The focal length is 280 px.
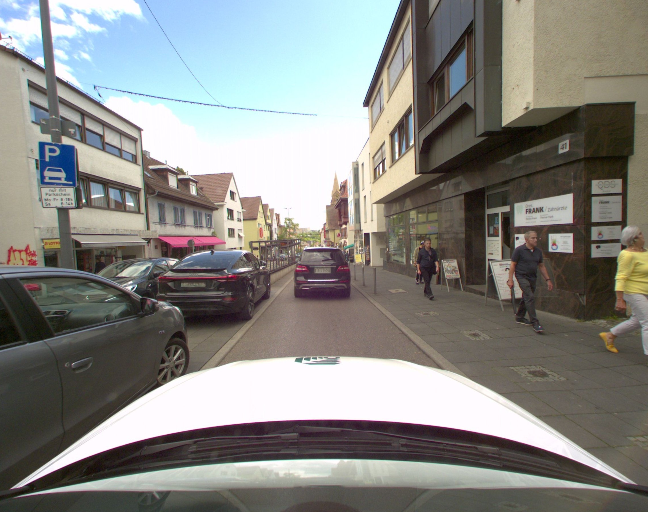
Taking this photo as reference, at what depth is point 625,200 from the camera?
5060mm

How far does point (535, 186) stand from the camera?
5966 millimetres

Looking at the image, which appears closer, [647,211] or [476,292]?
[647,211]

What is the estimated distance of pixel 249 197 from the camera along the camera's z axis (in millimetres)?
60392

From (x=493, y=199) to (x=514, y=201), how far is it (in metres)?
2.34

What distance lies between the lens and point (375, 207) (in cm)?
2151

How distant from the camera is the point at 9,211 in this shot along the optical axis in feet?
38.3

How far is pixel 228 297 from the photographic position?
18.3 feet

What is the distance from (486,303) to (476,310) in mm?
785

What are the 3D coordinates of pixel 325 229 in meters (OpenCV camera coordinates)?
(0.32, -7.47, 78.68)

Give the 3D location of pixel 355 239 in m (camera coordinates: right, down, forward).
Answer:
(3.57, -1.97, 32.46)

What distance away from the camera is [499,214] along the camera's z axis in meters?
8.18

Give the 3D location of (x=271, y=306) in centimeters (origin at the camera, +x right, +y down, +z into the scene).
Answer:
(-152, 143, 785)

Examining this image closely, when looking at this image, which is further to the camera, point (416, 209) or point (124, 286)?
point (416, 209)

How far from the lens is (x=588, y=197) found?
498cm

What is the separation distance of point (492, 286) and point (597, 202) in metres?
2.51

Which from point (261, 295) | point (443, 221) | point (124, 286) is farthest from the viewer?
point (443, 221)

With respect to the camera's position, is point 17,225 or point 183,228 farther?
point 183,228

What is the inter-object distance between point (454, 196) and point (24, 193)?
17.7 m

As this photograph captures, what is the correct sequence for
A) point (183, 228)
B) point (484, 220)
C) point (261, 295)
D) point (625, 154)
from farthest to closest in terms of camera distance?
1. point (183, 228)
2. point (484, 220)
3. point (261, 295)
4. point (625, 154)

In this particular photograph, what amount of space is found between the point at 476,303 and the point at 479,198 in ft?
11.4

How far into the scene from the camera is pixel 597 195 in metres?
5.00

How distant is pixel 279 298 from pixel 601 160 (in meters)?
8.12
